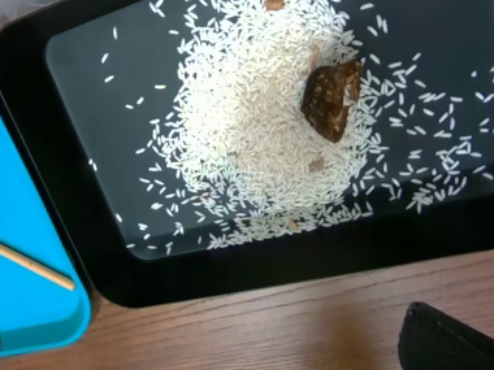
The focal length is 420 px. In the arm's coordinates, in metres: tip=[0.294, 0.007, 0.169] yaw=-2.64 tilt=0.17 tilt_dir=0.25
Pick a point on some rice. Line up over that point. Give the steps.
Rice: at (252, 133)
Spot straight below the gripper: (245, 120)
Offset right in the picture ≈ 0.004 m
Offset up in the picture ≈ -0.007 m
Picture right, in the arm's axes = (cos(yaw), sin(yaw)) = (cos(-2.64), sin(-2.64)) = (-0.877, -0.481)
Picture up, in the arm's axes = (-sin(yaw), cos(yaw)) = (0.481, -0.877)
Move = offset right × picture right + offset up × picture up = 0.004 × (-0.877, -0.481) + (-0.007) × (0.481, -0.877) = (-0.007, 0.004) m
New position = tip + move = (0.294, 0.007) + (-0.007, 0.004) = (0.287, 0.011) m
Distance to move = √((-0.007)² + 0.004²) = 0.008 m
Lined up already (within 0.02 m)? 0.008 < 0.02, so yes
